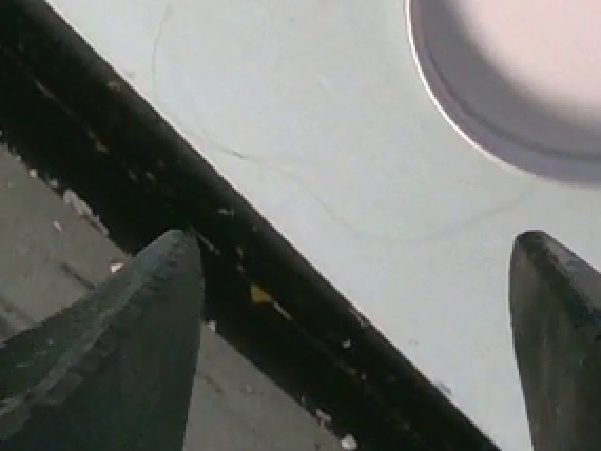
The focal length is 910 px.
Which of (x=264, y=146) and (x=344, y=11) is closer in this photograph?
(x=344, y=11)

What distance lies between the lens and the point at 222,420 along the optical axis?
26.3 centimetres

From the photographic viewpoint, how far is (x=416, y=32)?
0.568 ft

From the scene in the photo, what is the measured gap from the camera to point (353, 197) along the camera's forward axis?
21.3 centimetres

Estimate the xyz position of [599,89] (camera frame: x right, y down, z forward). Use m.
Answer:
(0.063, -0.029, 0.186)

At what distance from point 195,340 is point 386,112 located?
0.246 ft

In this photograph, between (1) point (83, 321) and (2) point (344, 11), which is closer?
(1) point (83, 321)

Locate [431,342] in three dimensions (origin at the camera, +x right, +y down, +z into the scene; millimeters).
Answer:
(34, 30, 239)

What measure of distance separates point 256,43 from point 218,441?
0.127 meters

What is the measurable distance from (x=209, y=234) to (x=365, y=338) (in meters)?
0.052

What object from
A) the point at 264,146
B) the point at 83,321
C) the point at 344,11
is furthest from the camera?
the point at 264,146

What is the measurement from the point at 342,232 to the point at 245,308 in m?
0.040

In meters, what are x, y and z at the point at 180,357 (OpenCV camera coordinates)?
(-0.017, 0.019, 0.136)

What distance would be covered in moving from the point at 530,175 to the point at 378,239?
4.4 cm

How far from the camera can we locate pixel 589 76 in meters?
0.185

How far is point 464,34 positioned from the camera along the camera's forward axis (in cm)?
18.2

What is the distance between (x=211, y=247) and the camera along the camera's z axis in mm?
235

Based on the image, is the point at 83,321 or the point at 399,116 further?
the point at 399,116

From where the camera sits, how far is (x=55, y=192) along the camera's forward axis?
8.70 inches

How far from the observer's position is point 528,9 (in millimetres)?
177

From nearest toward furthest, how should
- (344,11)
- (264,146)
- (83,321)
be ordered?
(83,321) < (344,11) < (264,146)

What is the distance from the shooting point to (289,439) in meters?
0.265
